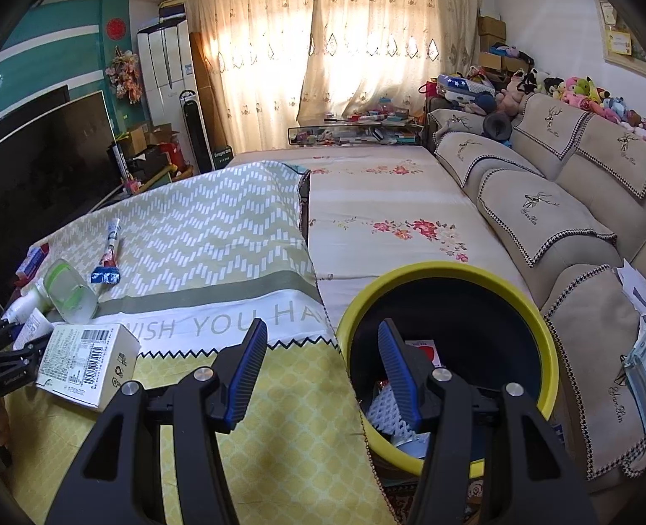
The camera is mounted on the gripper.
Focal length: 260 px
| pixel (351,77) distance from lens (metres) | 2.09 |
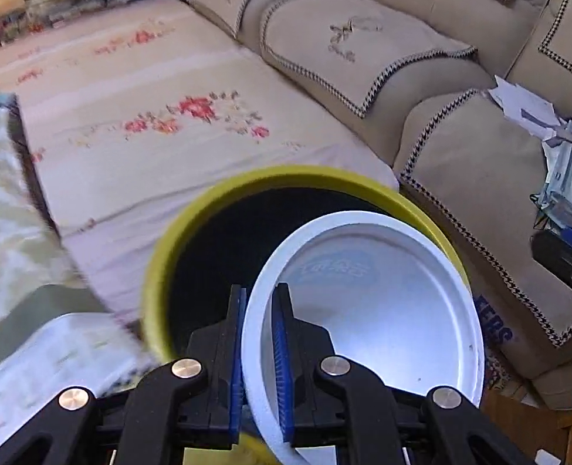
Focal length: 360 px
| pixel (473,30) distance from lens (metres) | 1.04 |
